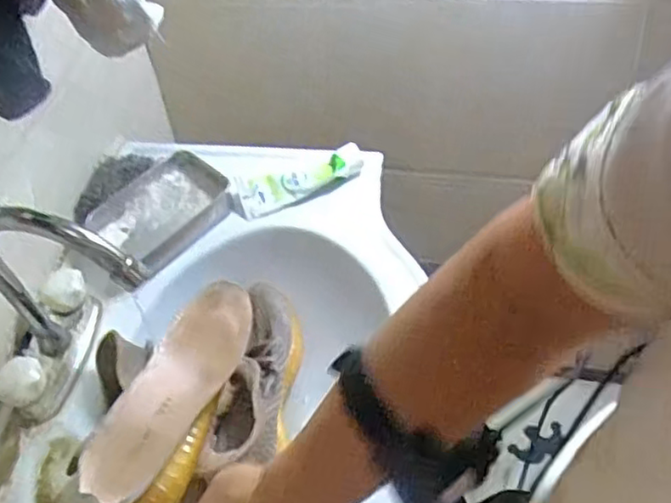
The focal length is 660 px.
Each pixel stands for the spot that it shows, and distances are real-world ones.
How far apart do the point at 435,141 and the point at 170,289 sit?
44.0cm

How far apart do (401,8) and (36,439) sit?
0.604 meters

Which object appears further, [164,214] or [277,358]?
[164,214]

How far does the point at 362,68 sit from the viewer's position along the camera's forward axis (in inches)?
33.76

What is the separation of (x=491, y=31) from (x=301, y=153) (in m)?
0.269

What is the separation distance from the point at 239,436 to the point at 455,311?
0.377m

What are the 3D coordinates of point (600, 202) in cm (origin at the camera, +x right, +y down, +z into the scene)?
(10.0, -1.8, 24.9)

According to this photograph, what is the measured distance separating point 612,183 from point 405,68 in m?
0.645

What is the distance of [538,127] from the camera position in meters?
0.900

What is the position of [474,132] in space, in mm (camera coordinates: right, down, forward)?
(194, -167, 920)

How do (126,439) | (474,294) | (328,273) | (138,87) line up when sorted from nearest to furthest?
(474,294)
(126,439)
(328,273)
(138,87)

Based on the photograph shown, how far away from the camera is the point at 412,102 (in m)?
0.894

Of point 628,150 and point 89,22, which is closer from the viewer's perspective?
point 628,150

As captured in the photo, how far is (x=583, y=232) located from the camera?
0.849ft

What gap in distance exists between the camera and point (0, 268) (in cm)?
53.9

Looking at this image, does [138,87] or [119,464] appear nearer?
[119,464]

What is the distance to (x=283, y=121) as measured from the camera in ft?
3.083

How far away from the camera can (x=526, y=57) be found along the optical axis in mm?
808

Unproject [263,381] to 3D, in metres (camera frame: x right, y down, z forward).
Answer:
(-0.072, 0.131, 0.663)

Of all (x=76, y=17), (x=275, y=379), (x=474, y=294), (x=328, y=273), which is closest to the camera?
(x=474, y=294)

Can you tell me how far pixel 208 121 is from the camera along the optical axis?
95.0 centimetres

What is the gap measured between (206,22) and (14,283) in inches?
16.81

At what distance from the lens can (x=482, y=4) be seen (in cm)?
75.5
